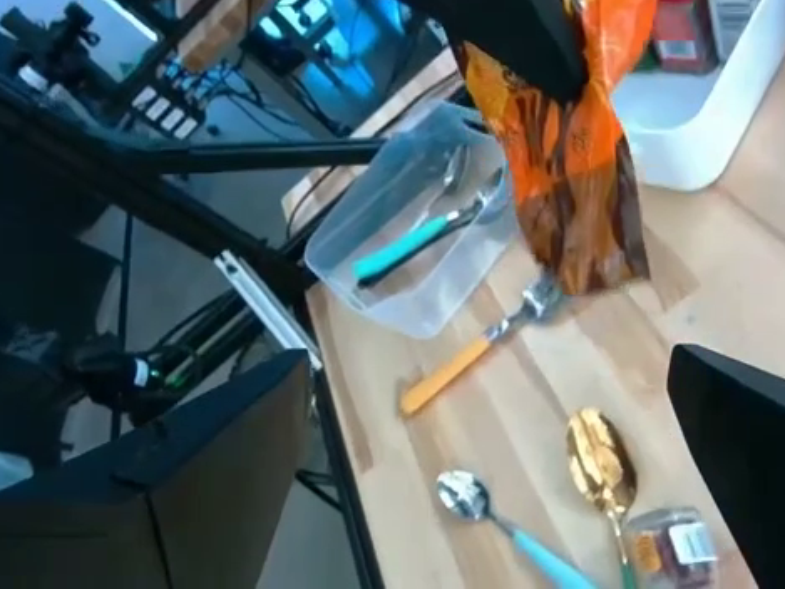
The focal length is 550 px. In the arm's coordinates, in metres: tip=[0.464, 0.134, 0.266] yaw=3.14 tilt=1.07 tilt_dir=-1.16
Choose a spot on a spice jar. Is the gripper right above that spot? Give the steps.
Spice jar: at (665, 536)
Going straight down, the gripper lands at: (769, 535)
Gap right in the picture ≈ -0.042 m
Gap up in the picture ≈ -0.002 m
Picture right, in the arm's axes = (cos(yaw), sin(yaw)) = (cos(3.14), sin(3.14)) = (-1.000, 0.002)
Picture up, in the arm's axes = (-sin(yaw), cos(yaw)) = (-0.002, -1.000)
Move = gap right * picture right + gap up * picture up = -0.042 * (-1.000, 0.002) + (-0.002) * (-0.002, -1.000) = (0.042, 0.002) m
Goal = tip + move = (0.464, 0.134) + (0.042, 0.002) = (0.506, 0.136) m
Distance to move = sqrt(0.042^2 + 0.002^2) = 0.042 m
Lined up (within 0.02 m)? 0.042 >= 0.02, so no
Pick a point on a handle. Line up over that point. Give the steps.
Handle: at (427, 389)
Going straight down, the gripper lands at: (769, 535)
Gap right in the picture ≈ -0.221 m
Gap up in the picture ≈ 0.129 m
Picture right, in the arm's axes = (cos(yaw), sin(yaw)) = (cos(3.14), sin(3.14)) = (-1.000, 0.002)
Picture up, in the arm's axes = (-sin(yaw), cos(yaw)) = (-0.002, -1.000)
Move = gap right * picture right + gap up * picture up = -0.221 * (-1.000, 0.002) + 0.129 * (-0.002, -1.000) = (0.221, -0.129) m
Goal = tip + move = (0.464, 0.134) + (0.221, -0.129) = (0.685, 0.005) m
Distance to move = sqrt(0.221^2 + (-0.129)^2) = 0.256 m
Lined up already (within 0.02 m)? 0.256 >= 0.02, so no
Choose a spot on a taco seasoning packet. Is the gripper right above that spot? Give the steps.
Taco seasoning packet: at (561, 138)
Going straight down, the gripper lands at: (769, 535)
Gap right in the picture ≈ 0.013 m (measured in the arm's xy plane; from this camera angle, the point appears left of the landing spot)
Gap up in the picture ≈ 0.075 m
Picture right, in the arm's axes = (cos(yaw), sin(yaw)) = (cos(3.14), sin(3.14)) = (-1.000, 0.002)
Picture up, in the arm's axes = (-sin(yaw), cos(yaw)) = (-0.002, -1.000)
Move = gap right * picture right + gap up * picture up = 0.013 * (-1.000, 0.002) + 0.075 * (-0.002, -1.000) = (-0.013, -0.075) m
Goal = tip + move = (0.464, 0.134) + (-0.013, -0.075) = (0.451, 0.059) m
Distance to move = sqrt((-0.013)^2 + (-0.075)^2) = 0.076 m
Lined up (within 0.02 m)? 0.076 >= 0.02, so no
